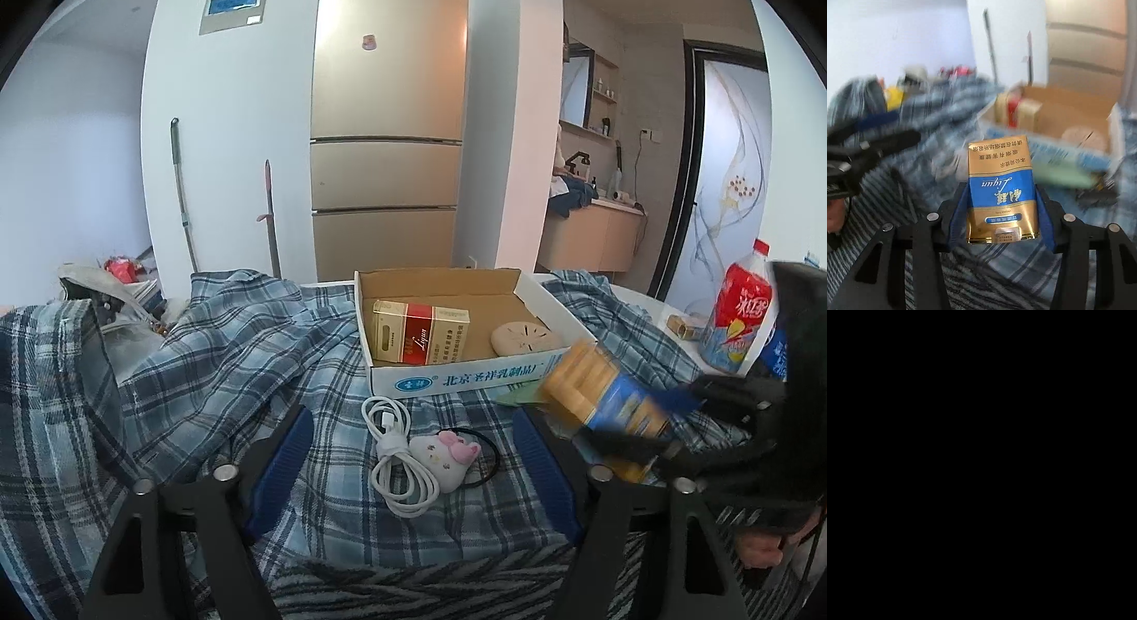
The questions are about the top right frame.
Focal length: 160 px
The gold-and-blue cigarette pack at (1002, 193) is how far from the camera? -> 11.0 centimeters
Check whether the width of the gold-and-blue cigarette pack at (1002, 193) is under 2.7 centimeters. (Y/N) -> N
